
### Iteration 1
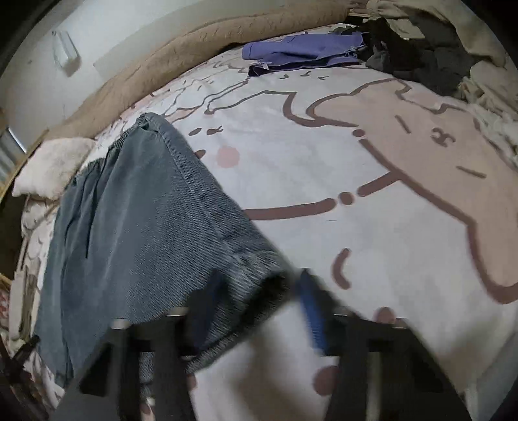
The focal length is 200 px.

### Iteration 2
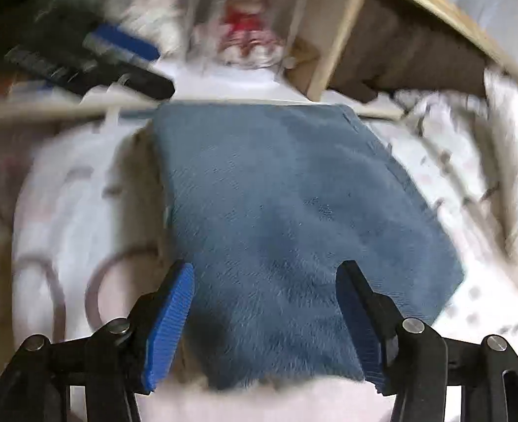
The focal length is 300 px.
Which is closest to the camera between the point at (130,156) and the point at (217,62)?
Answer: The point at (130,156).
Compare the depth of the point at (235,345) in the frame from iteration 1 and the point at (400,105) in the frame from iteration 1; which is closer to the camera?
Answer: The point at (235,345) in the frame from iteration 1.
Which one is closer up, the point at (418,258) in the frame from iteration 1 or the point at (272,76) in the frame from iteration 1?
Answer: The point at (418,258) in the frame from iteration 1.
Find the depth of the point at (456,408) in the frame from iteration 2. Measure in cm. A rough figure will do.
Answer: 23 centimetres.
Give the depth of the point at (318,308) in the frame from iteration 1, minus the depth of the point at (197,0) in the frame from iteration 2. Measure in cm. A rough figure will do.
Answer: -26 centimetres.
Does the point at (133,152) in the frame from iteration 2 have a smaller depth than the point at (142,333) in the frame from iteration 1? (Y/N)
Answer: N.
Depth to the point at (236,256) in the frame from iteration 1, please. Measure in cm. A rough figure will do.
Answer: 13 centimetres.
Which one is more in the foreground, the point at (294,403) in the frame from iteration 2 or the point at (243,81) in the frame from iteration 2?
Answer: The point at (294,403) in the frame from iteration 2.
